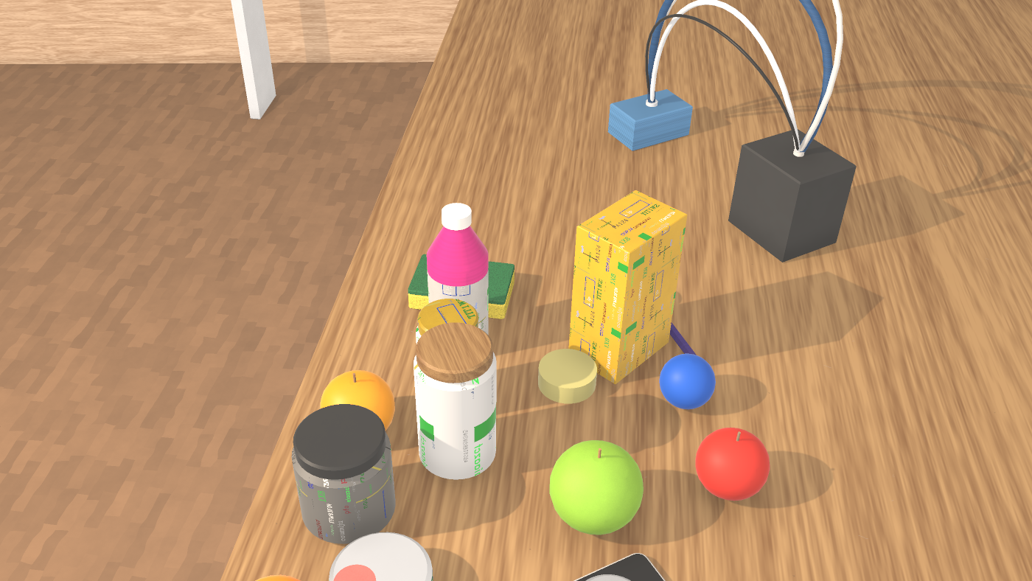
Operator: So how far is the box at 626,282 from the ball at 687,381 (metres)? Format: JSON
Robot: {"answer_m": 0.119}
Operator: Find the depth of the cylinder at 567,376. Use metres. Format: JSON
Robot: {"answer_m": 1.019}
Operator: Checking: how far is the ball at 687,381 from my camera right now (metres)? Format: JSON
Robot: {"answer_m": 0.978}
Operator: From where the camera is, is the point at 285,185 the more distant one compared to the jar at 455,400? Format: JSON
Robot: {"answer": true}
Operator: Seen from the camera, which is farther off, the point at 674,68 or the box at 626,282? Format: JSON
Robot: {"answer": "point at 674,68"}
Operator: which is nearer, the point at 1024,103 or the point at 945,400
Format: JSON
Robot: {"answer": "point at 945,400"}
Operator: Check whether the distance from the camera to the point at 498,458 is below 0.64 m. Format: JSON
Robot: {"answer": false}
